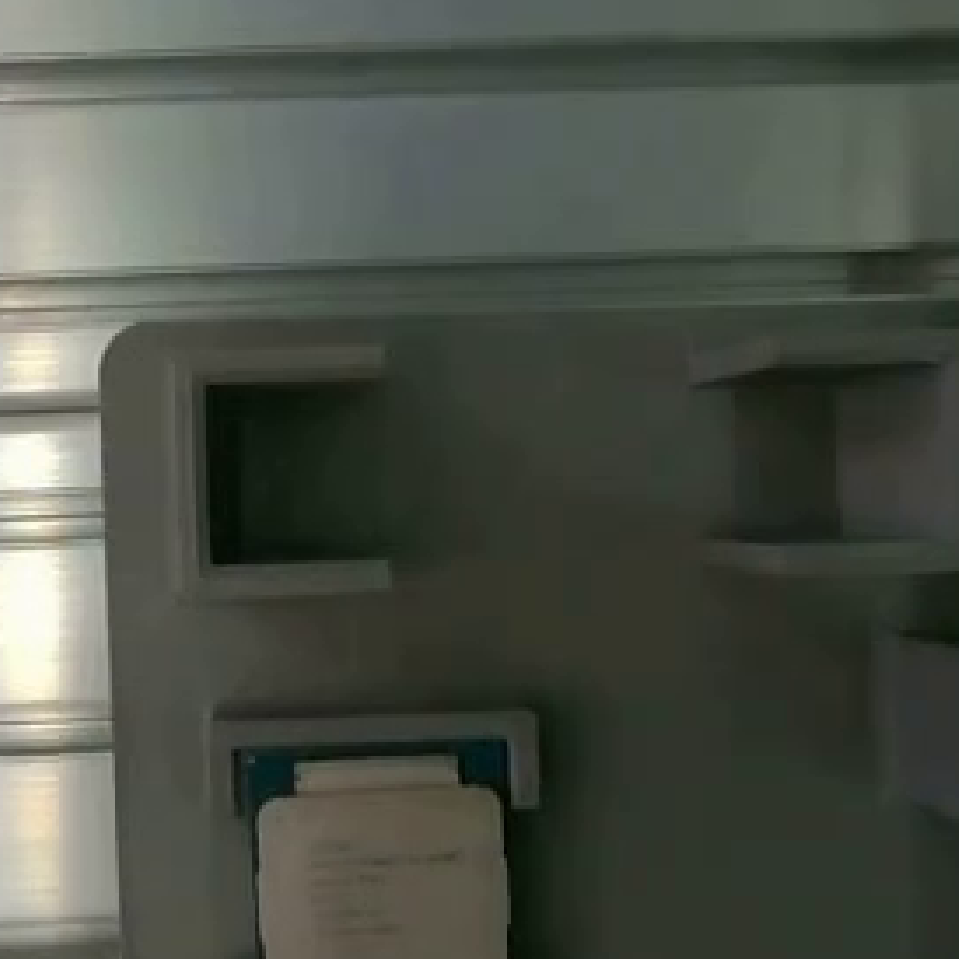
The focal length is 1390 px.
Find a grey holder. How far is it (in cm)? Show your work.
Position in the image: (855, 449)
Edges: (832, 337), (844, 575)
Span in pixels = √((844 - 832)² + (575 - 337)²) = 238 px
Physical span ≈ 3.8 cm
Distance = focal length · physical span / span in pixels = 1390 · 3.8 / 238 = 22.2 cm
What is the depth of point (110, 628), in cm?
25.1
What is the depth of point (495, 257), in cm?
25.7
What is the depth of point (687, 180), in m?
0.258
